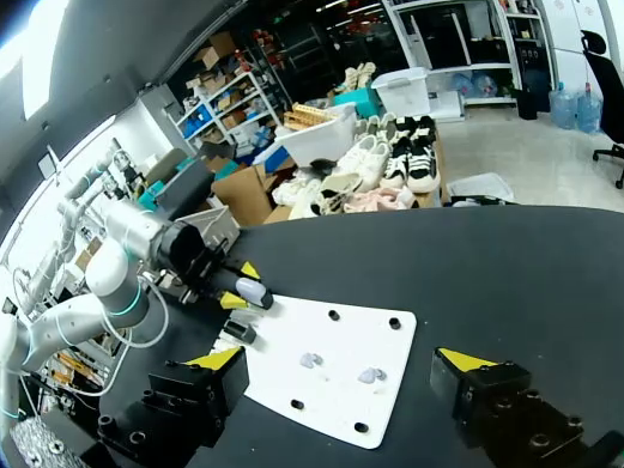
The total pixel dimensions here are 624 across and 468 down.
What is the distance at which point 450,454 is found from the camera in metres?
0.135

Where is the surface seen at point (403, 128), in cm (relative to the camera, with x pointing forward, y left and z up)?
(105.9, -41.0, 50.5)

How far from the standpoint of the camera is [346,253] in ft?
1.299

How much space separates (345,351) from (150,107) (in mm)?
5617

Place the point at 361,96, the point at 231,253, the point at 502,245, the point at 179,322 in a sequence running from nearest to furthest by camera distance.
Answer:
the point at 502,245, the point at 179,322, the point at 231,253, the point at 361,96

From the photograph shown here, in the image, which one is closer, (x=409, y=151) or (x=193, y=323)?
(x=193, y=323)

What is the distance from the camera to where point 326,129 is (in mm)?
1141

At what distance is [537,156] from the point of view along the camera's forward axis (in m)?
1.325

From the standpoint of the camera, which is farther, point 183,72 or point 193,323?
point 183,72

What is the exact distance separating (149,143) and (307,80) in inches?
122.25

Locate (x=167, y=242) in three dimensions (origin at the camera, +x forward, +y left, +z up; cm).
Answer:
(33.1, 21.5, -0.7)

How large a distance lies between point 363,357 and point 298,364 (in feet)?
0.275

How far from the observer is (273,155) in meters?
2.252

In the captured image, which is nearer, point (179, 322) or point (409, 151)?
point (179, 322)

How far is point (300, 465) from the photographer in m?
0.188

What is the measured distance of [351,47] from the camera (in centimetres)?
279.4

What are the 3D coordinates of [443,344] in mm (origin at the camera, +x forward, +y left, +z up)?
(221, -137, -115)

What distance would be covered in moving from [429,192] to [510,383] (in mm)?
832

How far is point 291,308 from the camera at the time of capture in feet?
1.160

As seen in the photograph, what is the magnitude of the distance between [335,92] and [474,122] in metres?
1.683

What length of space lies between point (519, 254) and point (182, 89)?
5.642m

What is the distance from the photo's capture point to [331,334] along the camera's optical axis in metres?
0.292

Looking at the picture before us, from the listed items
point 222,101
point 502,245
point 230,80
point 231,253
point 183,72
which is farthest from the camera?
point 183,72
